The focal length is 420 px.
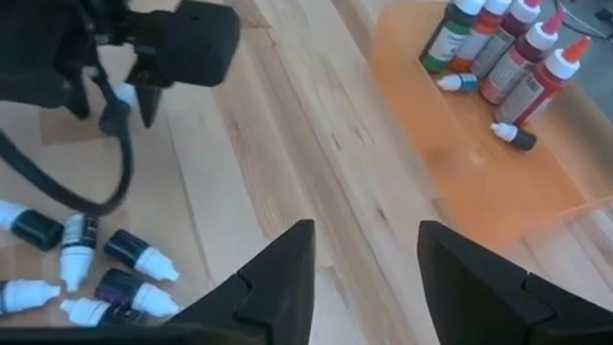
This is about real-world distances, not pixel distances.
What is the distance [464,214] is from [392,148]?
9.0cm

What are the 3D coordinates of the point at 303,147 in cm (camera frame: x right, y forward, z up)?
(-0.2, 37.2, 2.2)

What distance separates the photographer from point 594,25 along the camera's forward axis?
8.321 feet

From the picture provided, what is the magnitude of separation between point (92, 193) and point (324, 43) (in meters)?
0.278

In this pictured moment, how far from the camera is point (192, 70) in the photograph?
10.58 inches

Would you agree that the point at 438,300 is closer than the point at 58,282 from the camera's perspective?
Yes

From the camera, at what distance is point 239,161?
34.7 cm

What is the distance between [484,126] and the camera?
1.466ft

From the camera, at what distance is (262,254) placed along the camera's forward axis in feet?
0.280

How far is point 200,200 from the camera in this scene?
12.57 inches

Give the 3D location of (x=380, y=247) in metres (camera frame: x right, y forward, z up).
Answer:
(0.059, 0.335, -0.059)

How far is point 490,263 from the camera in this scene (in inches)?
3.05

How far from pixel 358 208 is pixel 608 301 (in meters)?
0.241

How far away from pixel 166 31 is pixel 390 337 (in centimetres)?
25.6

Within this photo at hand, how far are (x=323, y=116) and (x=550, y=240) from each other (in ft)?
0.794

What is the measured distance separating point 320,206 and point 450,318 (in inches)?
10.16

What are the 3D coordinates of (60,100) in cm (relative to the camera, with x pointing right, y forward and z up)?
(-13.1, 22.9, 3.8)

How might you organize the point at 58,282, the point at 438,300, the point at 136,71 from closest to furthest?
the point at 438,300 → the point at 58,282 → the point at 136,71

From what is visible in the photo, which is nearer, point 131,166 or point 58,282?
point 58,282

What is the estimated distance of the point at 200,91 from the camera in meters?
0.377

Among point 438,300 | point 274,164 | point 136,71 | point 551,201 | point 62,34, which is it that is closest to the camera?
point 438,300

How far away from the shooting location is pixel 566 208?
411mm

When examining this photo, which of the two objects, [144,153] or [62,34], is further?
[144,153]
